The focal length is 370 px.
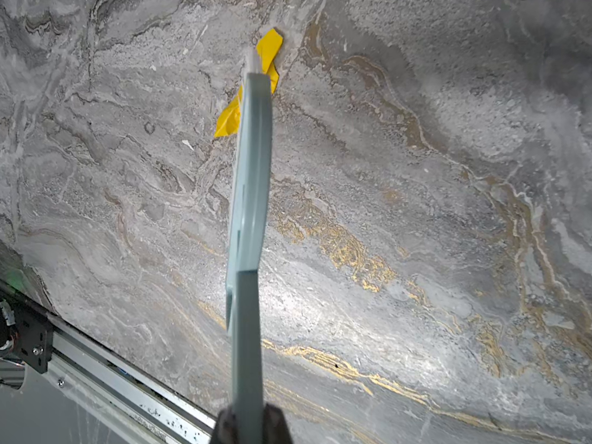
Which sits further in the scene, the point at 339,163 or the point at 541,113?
the point at 339,163

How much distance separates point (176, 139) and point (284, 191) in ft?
0.402

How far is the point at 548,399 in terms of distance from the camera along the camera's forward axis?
0.253 meters

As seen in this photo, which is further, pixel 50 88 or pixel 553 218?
pixel 50 88

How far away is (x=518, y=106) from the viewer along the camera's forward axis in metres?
0.243

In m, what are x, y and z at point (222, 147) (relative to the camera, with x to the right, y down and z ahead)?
(-0.068, -0.063, 0.323)

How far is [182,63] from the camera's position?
32.9 cm

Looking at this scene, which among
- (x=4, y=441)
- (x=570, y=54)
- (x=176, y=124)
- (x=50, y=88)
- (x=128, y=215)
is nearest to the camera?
(x=570, y=54)

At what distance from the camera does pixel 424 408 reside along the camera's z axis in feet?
0.924

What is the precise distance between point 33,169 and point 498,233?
1.648 feet

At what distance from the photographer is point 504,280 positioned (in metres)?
0.255

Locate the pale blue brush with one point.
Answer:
(248,189)

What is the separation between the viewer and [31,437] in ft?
1.590

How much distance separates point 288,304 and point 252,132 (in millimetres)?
235

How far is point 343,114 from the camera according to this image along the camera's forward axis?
28.1 centimetres

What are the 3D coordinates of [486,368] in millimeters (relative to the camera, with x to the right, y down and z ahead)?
(125, 92, 264)

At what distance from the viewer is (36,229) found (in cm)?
43.9

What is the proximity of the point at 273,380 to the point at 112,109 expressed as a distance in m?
0.305
